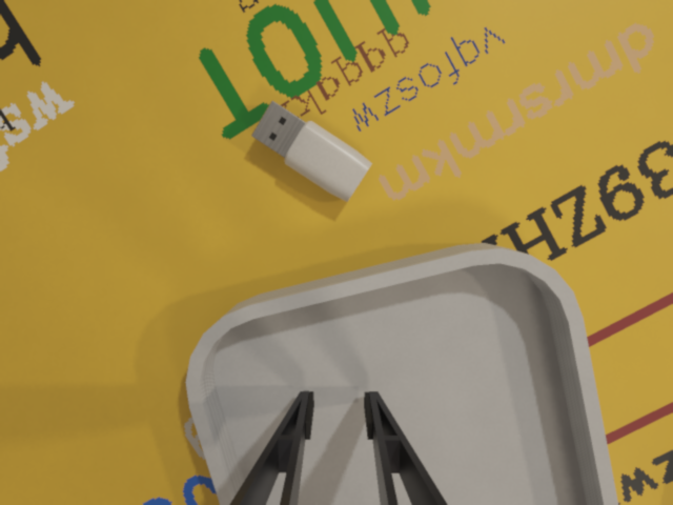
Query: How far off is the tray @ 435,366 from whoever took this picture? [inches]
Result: 5.1in
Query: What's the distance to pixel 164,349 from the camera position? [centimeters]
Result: 13.5cm
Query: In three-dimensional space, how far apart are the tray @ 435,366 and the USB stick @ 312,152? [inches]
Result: 3.0in
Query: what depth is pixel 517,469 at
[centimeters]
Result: 13.3cm
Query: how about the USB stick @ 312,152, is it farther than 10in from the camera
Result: Nope
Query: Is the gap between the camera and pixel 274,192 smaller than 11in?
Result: Yep
